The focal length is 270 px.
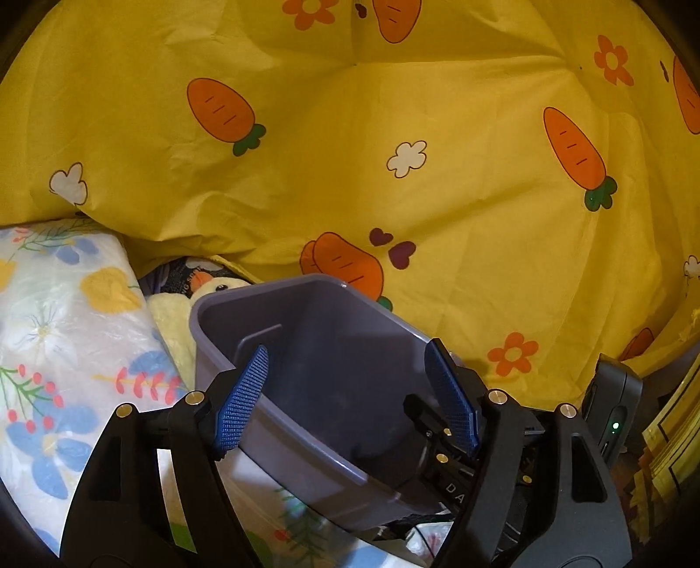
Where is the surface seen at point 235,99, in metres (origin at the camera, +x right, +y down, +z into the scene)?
(-0.170, -0.273, 0.314)

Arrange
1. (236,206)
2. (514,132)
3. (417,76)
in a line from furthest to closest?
(236,206) → (417,76) → (514,132)

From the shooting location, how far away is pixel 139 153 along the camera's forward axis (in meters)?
0.256

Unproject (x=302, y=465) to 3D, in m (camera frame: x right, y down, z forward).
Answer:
(-0.028, 0.118, 0.135)

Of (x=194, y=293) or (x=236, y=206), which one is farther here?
(x=236, y=206)

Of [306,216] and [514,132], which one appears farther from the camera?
[306,216]

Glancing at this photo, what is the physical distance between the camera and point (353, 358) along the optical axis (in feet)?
1.170

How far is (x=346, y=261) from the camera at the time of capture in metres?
0.452

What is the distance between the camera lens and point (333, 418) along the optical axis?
37.7 centimetres

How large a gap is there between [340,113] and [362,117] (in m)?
0.042

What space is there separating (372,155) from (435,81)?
0.171 meters

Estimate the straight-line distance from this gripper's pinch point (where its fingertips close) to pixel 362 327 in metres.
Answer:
0.220

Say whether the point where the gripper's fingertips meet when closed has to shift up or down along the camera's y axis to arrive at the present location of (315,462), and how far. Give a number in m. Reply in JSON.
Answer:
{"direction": "down", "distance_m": 0.072}

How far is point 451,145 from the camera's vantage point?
335 mm

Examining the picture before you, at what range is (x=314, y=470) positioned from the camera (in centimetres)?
13.0

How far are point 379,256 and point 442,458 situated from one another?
35.0 centimetres

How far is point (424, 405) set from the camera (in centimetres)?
16.4

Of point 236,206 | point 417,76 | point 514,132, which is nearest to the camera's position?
point 514,132

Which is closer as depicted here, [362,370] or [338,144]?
[362,370]

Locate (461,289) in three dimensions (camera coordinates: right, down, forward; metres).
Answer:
(0.179, 0.017, 0.389)

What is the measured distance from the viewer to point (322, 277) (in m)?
0.343

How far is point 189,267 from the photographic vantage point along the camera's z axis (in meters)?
0.431

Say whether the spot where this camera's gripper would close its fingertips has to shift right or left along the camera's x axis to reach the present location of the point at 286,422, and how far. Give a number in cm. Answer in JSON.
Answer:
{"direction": "left", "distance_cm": 3.2}

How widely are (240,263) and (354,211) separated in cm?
25.5

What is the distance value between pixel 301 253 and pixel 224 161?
0.212 metres

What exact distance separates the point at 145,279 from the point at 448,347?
58.8cm

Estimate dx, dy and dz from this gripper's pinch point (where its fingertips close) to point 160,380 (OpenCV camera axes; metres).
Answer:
(-0.159, 0.053, 0.044)
